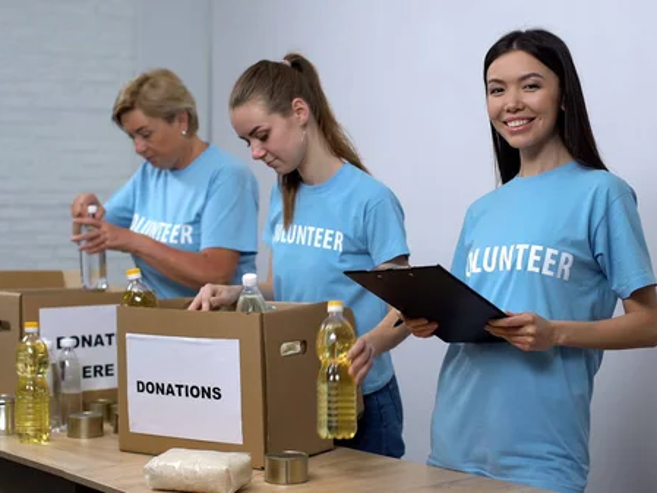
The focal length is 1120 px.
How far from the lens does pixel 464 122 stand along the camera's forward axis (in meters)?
3.68

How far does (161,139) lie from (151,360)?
37.9 inches

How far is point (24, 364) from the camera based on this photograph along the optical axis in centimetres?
253

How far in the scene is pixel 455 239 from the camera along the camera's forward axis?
372 centimetres

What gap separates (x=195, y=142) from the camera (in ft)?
10.3

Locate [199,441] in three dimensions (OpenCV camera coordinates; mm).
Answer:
(-256, 386, 2213)

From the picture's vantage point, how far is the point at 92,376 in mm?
2726

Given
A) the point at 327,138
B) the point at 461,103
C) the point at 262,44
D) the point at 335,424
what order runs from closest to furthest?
the point at 335,424 → the point at 327,138 → the point at 461,103 → the point at 262,44

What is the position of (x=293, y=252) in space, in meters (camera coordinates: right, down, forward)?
(-0.08, 0.01, 2.58)

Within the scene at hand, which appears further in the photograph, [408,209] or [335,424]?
[408,209]

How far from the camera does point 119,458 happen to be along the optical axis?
89.8 inches

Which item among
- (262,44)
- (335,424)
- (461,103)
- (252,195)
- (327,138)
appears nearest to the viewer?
(335,424)

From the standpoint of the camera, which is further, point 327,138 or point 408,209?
point 408,209

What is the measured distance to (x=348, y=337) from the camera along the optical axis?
7.23 feet

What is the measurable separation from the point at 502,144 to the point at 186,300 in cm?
84

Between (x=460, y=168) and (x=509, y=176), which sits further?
(x=460, y=168)

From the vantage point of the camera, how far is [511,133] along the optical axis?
2161 mm

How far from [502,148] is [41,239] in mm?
3660

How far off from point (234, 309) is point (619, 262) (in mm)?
891

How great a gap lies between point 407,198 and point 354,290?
4.95 feet

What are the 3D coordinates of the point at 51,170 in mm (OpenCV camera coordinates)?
(-1373, -378, 5531)

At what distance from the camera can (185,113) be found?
3143 mm

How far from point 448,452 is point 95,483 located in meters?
0.68
